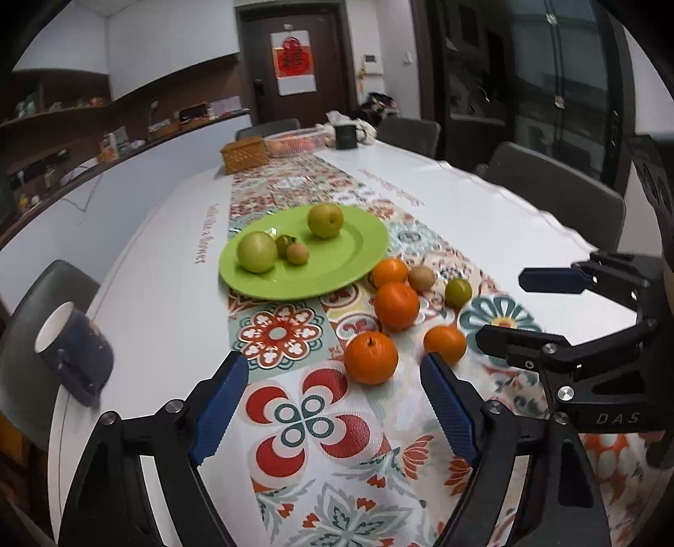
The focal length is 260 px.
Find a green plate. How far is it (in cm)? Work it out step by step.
Location: (340, 261)
Edge pixels: (219, 270), (387, 234)
Span in the image = sqrt((387 - 219)**2 + (270 - 234)**2) = 172 px
True span ~ 21.2 cm
Depth = focal length * true span / span in the image = 260 * 21.2 / 172 = 32.0 cm
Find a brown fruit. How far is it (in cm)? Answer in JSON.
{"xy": [422, 278], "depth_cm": 24.5}
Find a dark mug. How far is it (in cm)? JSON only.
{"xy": [345, 134], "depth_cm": 81.4}
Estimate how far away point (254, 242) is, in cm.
28.0
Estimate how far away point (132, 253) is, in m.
0.437
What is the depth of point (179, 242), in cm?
42.9
